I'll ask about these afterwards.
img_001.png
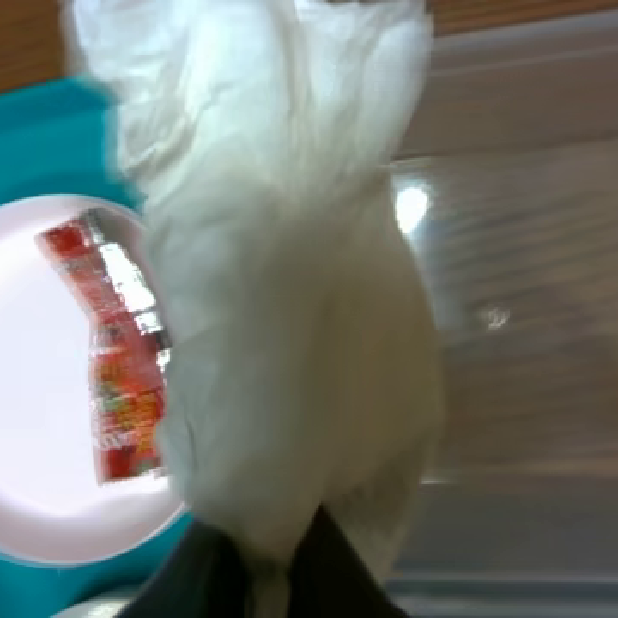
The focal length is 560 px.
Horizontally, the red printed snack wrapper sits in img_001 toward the left.
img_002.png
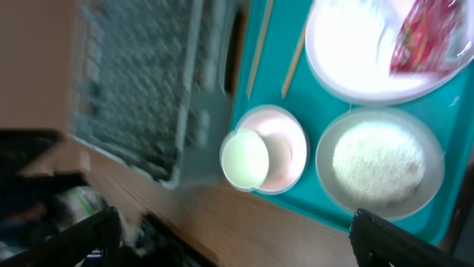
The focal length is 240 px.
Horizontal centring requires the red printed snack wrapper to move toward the left.
